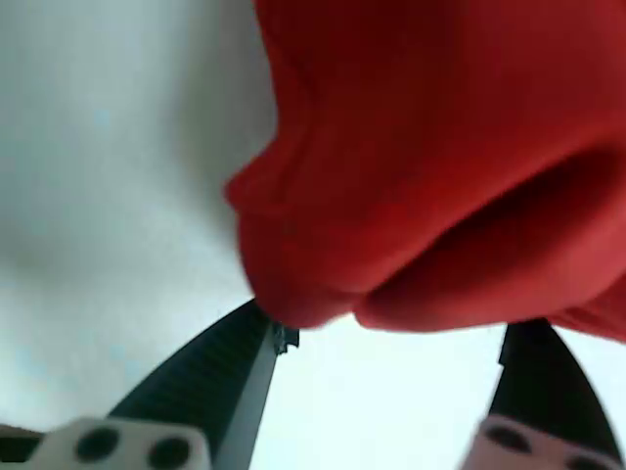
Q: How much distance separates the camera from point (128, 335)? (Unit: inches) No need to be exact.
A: 6 inches
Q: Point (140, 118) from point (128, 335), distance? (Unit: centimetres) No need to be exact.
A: 8 centimetres
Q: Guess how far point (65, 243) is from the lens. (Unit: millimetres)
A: 130 millimetres
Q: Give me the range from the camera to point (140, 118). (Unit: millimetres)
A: 108 millimetres
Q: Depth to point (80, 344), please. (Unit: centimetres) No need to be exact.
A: 15 centimetres
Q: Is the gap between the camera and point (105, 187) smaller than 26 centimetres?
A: yes
